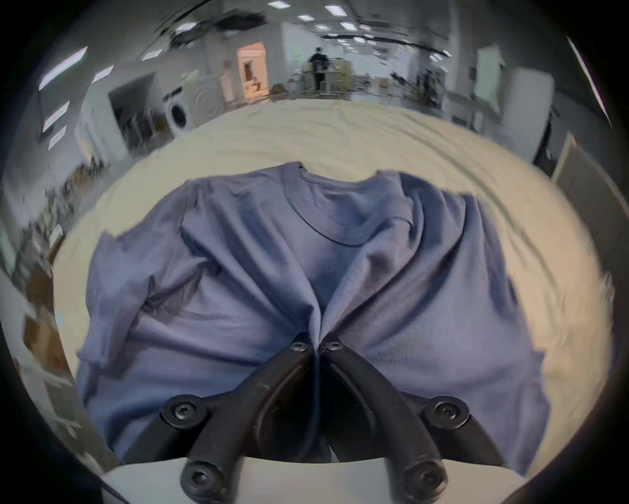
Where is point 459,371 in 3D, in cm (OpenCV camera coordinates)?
(10.1, 8.2, 8.6)

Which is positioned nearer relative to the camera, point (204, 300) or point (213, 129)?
point (204, 300)

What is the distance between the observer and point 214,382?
9.7 centimetres

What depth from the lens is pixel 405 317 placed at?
0.114m

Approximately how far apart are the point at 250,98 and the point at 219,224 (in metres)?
7.130

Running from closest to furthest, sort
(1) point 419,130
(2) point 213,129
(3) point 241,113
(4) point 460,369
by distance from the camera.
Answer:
(4) point 460,369 < (1) point 419,130 < (2) point 213,129 < (3) point 241,113

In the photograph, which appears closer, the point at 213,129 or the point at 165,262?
the point at 165,262

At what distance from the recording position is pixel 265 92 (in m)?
4.911

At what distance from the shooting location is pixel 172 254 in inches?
5.41

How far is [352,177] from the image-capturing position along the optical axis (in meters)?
0.198

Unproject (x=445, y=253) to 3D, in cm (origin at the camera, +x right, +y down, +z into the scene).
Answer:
(11.1, 0.1, 13.4)

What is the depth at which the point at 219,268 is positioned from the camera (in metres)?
0.144

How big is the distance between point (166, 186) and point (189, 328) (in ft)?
0.792

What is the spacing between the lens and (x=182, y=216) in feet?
0.541

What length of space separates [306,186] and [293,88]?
21.811 ft

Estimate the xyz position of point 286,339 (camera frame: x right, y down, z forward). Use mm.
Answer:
(-19, 57, 115)

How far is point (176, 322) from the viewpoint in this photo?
0.379ft

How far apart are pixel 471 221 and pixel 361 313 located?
0.514ft

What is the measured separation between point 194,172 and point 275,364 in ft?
0.982

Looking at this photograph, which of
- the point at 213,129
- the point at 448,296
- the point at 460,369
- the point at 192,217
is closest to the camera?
the point at 460,369

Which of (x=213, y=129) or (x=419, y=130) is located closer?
(x=419, y=130)

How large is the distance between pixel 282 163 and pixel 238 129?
293mm

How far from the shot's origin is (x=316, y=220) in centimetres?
16.4
